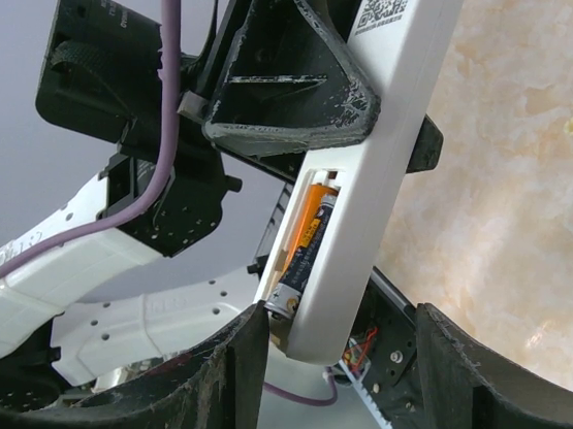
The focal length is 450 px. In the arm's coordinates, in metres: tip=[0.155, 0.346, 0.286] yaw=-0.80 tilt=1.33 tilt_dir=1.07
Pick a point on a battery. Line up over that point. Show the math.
Battery: pixel (282, 303)
Going straight down, the gripper lands at: (342, 311)
Gap right in the image ≈ -0.006 m
Gap up in the image ≈ 0.001 m
Image right, in the arm's axes = (cos(yaw), sin(yaw)) = (cos(-0.80), sin(-0.80)) = (0.697, -0.717)
Image up, in the arm's axes = (-sin(yaw), cos(yaw)) = (0.717, 0.697)
Move = gap right * image right + gap up * image up = -0.006 * (0.697, -0.717) + 0.001 * (0.717, 0.697) = (-0.003, 0.005) m
Target = tip + move = (0.155, 0.346) + (-0.003, 0.005) = (0.152, 0.351) m
Distance to move = sqrt((-0.003)^2 + 0.005^2) = 0.006 m
Lined up before the move (within 0.02 m)? 0.006 < 0.02, so yes
